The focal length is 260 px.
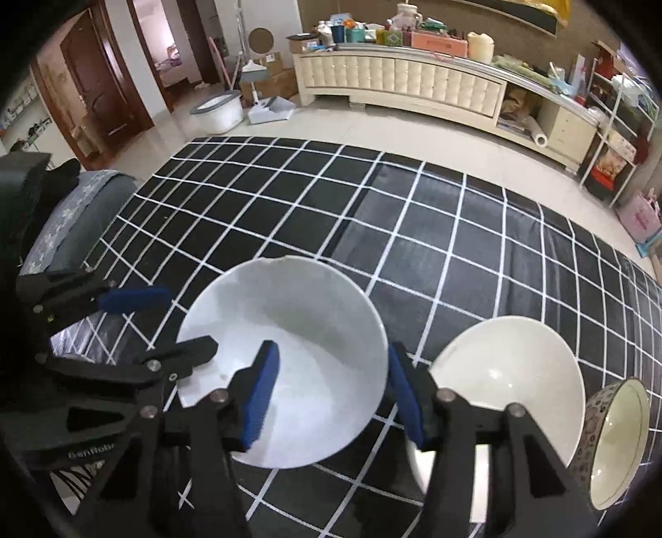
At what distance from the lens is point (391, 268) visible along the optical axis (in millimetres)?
196

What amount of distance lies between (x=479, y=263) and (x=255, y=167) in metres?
0.273

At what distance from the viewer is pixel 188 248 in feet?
0.757

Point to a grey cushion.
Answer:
(79, 215)

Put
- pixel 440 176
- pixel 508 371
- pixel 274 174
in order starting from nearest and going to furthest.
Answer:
pixel 508 371, pixel 440 176, pixel 274 174

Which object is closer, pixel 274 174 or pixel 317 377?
pixel 317 377

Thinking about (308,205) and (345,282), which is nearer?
(345,282)

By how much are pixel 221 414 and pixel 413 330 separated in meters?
0.139

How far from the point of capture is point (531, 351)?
10.8 centimetres

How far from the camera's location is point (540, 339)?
0.103 metres

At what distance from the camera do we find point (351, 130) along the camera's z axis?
107.7cm

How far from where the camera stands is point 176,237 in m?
0.242

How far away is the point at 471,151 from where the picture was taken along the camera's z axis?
94.5cm

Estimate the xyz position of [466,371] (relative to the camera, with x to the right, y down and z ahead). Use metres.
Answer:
(0.074, 0.050, 0.118)

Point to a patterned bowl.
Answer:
(617,443)

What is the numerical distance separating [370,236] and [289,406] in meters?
0.149

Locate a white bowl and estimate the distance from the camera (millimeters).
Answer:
(306, 364), 151 millimeters

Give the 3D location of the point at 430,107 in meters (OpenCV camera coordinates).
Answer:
(0.517, -0.913, 1.026)

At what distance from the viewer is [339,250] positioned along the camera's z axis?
0.209 m

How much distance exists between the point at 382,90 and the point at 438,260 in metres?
1.334
